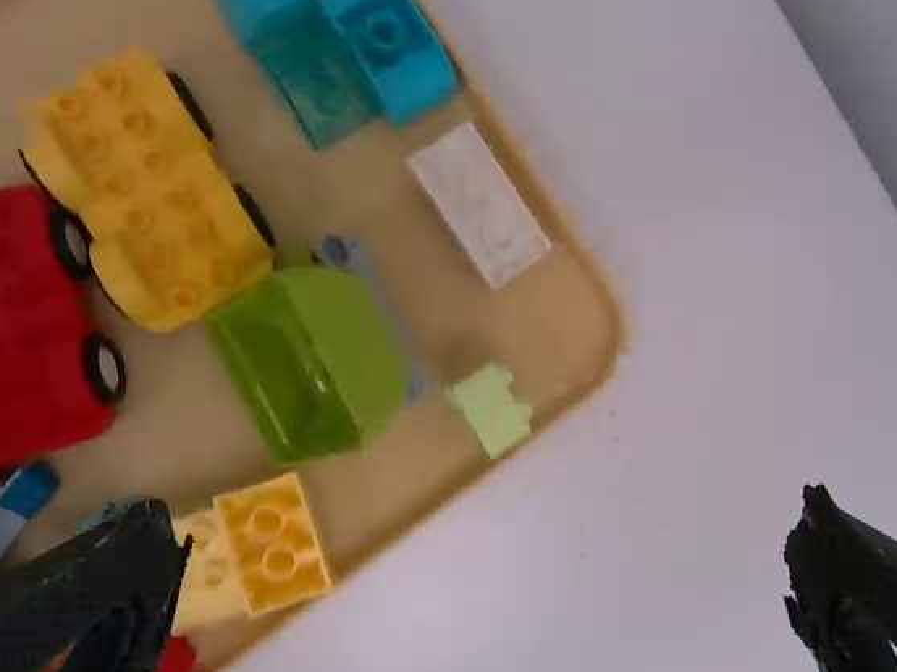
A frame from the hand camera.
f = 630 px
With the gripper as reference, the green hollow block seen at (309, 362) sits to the left.
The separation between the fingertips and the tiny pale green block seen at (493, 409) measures 15.4 cm.
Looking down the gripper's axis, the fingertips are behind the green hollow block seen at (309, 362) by 11.4 cm.
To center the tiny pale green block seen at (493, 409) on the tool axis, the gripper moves 0.6 cm to the right and 7.2 cm down.
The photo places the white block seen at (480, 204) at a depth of 26.9 cm.
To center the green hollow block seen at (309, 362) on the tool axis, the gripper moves 5.7 cm to the left and 3.8 cm down.
